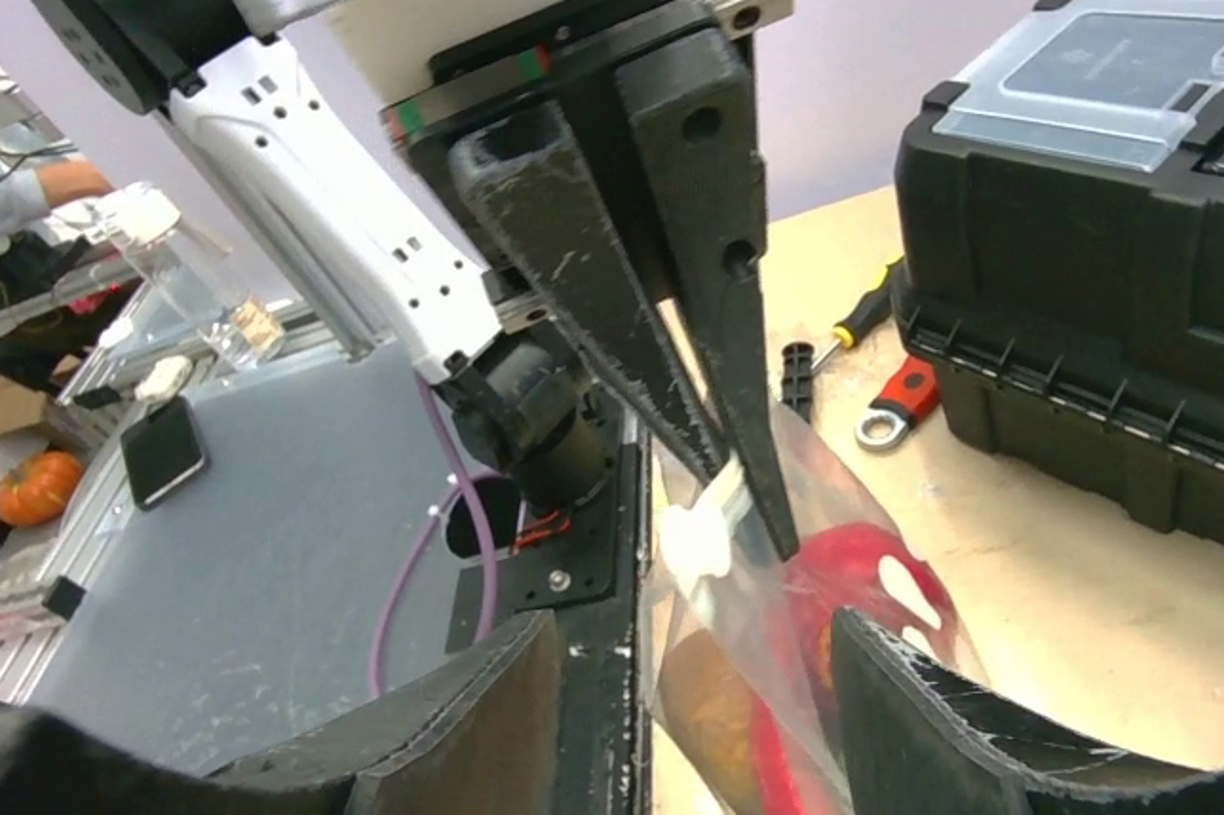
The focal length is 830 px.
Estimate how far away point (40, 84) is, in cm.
80.2
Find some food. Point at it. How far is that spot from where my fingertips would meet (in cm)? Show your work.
Where the fingertips would meet: at (687, 622), depth ≈ 14.6 cm
Food: at (38, 485), depth ≈ 242.3 cm
Ahead = object depth - fingertip depth = 242.3 - 14.6 = 227.7 cm
Right of the fingertips ≈ -196.5 cm
Down from the fingertips ≈ 16.3 cm
Total distance = sqrt(ahead^2 + right^2 + down^2) = sqrt(227.7^2 + (-196.5)^2 + 16.3^2) = 301.2 cm
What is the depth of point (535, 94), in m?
0.144
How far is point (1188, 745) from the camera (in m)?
0.360
